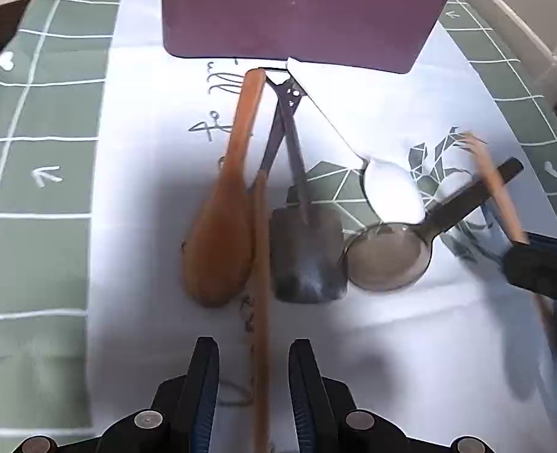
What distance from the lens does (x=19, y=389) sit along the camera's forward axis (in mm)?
101

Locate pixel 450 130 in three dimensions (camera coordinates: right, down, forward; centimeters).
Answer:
(12.1, -6.8, 23.7)

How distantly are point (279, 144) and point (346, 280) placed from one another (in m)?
0.080

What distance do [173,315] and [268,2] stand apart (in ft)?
0.581

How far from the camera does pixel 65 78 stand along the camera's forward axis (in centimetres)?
18.5

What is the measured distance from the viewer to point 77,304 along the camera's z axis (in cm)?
12.9

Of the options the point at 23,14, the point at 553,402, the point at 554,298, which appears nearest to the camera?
the point at 554,298

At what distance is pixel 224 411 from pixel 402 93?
0.229 meters

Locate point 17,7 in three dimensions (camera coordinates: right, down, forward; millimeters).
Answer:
(-217, -194, 219)

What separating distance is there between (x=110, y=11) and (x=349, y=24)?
17.3 centimetres

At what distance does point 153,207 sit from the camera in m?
0.161

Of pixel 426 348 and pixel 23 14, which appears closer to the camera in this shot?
pixel 426 348

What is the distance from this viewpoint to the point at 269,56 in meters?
0.226

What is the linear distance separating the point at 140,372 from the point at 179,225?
0.066 m

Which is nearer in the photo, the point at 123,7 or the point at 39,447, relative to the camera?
the point at 39,447

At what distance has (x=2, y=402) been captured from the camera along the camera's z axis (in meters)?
0.095

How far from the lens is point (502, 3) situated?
1.014ft

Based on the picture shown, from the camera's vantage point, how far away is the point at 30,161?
0.152 m

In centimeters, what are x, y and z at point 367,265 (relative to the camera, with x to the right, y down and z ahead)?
(4.1, 1.8, 16.7)

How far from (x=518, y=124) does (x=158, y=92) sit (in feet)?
0.928

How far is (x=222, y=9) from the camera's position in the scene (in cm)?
18.9

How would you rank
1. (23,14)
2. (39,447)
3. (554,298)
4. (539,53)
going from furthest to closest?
(539,53) > (23,14) > (554,298) > (39,447)

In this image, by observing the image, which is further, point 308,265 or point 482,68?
point 482,68
